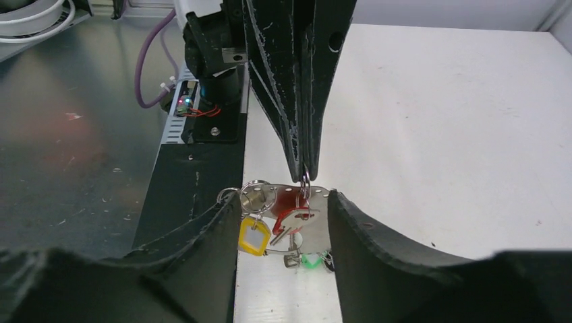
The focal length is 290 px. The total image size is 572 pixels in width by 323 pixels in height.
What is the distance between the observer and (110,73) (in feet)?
1.715

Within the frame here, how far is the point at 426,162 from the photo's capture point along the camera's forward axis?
446mm

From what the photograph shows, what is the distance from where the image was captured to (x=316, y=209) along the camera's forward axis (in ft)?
0.600

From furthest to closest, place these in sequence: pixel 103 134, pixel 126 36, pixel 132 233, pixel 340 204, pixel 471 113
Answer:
pixel 126 36
pixel 471 113
pixel 103 134
pixel 132 233
pixel 340 204

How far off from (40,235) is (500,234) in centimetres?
58.6

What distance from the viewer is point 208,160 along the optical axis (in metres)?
0.427

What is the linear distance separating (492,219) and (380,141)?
0.611 feet

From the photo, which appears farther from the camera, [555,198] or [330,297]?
[555,198]

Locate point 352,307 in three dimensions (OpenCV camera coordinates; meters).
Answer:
(0.021, 0.045, 0.091)

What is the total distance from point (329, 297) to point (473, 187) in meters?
0.272

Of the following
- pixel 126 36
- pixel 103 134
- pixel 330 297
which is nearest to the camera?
pixel 330 297

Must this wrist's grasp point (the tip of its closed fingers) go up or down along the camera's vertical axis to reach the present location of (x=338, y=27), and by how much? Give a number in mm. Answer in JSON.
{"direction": "up", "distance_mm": 82}

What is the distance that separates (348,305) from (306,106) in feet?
0.324

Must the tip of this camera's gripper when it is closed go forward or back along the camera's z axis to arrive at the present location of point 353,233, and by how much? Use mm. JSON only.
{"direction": "back", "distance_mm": 60}

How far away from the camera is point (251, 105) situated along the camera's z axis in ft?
1.623

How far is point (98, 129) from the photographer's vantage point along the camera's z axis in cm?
44.9

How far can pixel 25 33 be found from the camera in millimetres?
517

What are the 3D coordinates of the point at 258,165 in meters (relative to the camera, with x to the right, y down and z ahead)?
(-0.042, 0.002, 0.426)

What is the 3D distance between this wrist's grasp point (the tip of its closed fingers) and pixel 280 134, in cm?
4.6

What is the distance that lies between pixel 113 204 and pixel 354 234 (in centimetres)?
38.2

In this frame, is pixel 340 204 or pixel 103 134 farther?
pixel 103 134

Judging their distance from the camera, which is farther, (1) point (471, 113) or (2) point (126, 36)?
(2) point (126, 36)

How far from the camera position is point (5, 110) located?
461 millimetres

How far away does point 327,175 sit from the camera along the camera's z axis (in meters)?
0.421

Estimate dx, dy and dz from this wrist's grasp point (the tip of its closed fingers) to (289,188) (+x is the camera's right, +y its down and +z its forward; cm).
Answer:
(0.3, -0.3, 3.0)

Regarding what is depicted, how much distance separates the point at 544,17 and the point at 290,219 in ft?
3.024

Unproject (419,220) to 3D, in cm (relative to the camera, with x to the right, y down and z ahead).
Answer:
(17.8, 7.6, 38.9)
